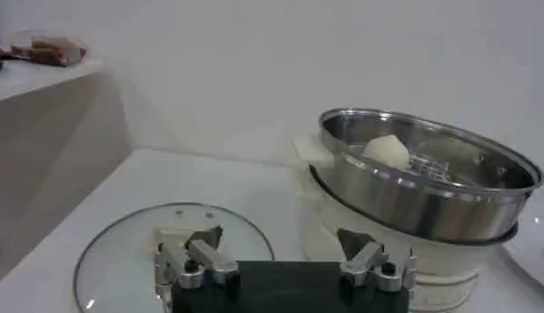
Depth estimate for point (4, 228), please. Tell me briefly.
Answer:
93.0 centimeters from the camera.
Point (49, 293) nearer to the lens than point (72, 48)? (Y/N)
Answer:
Y
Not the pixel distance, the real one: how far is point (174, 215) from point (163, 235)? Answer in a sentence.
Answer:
It's about 7.8 centimeters.
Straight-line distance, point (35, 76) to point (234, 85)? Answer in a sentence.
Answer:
I get 37.3 centimeters.
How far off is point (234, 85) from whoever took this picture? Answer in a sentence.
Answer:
That's 69.9 centimeters.
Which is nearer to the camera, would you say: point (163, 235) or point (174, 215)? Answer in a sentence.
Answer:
Point (163, 235) is in front.
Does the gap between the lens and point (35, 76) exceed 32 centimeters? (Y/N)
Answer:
Y
